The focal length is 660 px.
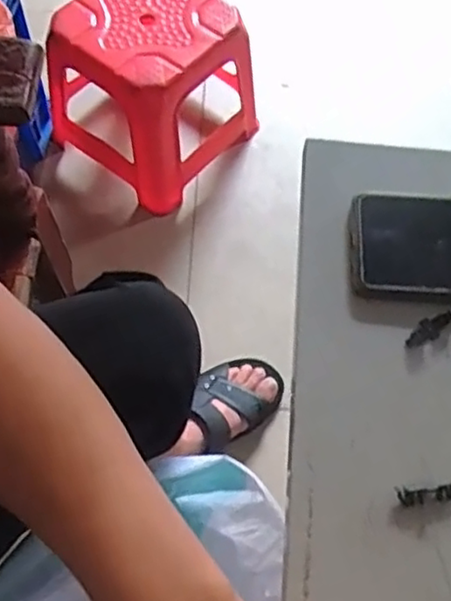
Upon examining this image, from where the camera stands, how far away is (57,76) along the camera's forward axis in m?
0.997

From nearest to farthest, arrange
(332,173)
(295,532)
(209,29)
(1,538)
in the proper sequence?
(295,532)
(332,173)
(1,538)
(209,29)

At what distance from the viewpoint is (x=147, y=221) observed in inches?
41.81

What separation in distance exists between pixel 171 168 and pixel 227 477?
61.6 centimetres

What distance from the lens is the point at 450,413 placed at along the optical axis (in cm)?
39.3

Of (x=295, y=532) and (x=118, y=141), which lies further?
(x=118, y=141)

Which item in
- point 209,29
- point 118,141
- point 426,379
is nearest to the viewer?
point 426,379

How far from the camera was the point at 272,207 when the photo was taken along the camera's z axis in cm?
108.8

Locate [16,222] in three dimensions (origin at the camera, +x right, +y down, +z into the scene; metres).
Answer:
(-0.229, -0.086, 0.723)

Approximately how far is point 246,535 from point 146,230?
0.641 m

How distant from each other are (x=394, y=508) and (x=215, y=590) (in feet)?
0.368

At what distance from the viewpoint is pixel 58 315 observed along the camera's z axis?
441 millimetres

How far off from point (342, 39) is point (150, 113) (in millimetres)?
524

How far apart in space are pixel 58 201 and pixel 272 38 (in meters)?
0.515

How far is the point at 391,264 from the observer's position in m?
0.427

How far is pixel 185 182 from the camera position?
1.063 meters

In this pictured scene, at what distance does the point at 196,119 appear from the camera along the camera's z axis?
1.154m

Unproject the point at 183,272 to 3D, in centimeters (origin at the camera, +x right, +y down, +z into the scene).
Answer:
(-6.8, -4.7, 106.0)

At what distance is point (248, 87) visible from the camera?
102.9 centimetres

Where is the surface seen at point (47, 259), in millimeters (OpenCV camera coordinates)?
(-207, -48, 769)

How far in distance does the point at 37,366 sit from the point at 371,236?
0.742 feet

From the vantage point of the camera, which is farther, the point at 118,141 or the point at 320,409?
the point at 118,141

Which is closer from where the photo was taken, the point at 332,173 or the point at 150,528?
the point at 150,528
